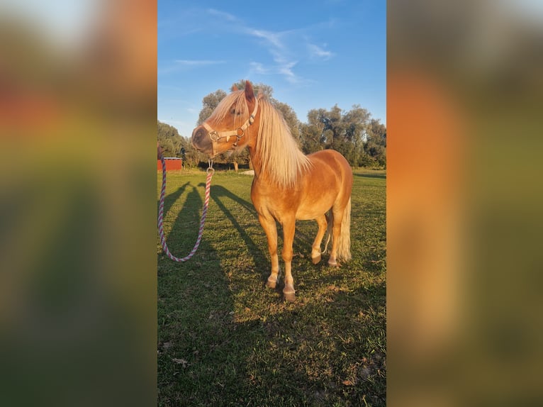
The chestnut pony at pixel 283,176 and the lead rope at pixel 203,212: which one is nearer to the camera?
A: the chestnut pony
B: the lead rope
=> B
